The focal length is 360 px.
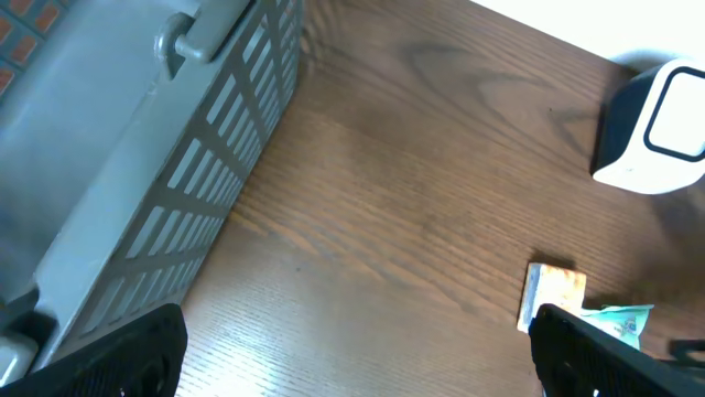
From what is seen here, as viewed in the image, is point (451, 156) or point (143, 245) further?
point (451, 156)

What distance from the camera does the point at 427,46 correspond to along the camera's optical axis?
1.363 feet

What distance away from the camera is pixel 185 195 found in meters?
0.207

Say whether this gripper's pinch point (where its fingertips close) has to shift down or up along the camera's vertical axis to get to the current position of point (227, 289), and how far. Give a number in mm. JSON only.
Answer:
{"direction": "down", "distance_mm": 56}

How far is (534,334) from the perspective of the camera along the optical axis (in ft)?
0.302

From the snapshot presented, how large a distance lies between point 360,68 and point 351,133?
0.252 feet

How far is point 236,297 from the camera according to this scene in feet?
1.165

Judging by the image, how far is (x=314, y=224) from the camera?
37.3 centimetres

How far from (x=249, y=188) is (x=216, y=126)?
175 mm

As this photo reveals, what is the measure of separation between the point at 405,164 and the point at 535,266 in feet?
0.592

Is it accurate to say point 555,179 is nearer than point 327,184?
No

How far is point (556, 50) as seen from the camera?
1.430ft

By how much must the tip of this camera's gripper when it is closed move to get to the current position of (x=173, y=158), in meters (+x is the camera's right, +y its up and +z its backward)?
(-0.082, 0.053, -0.068)

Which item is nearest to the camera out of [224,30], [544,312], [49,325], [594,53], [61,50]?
[544,312]

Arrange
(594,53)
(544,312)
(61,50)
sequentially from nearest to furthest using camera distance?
1. (544,312)
2. (61,50)
3. (594,53)

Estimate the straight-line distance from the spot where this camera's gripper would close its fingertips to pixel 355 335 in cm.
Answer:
28.9

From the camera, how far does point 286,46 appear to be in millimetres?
267

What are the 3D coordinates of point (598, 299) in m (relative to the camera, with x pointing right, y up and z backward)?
(0.278, -0.114, -0.403)

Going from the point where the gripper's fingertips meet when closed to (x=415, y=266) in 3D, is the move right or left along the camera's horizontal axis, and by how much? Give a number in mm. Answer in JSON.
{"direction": "right", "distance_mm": 66}

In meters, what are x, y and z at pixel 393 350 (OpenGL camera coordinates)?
(0.040, -0.155, -0.367)

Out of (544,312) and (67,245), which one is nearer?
(544,312)

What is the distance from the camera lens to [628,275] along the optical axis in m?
0.411

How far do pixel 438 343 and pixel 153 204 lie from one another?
31.4 cm

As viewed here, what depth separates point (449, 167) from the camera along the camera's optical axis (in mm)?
400

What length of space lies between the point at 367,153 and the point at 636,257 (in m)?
0.338

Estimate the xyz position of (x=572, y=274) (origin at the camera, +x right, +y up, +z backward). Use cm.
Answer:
(23.1, -7.9, -37.6)

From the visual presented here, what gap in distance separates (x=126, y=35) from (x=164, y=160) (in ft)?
1.034
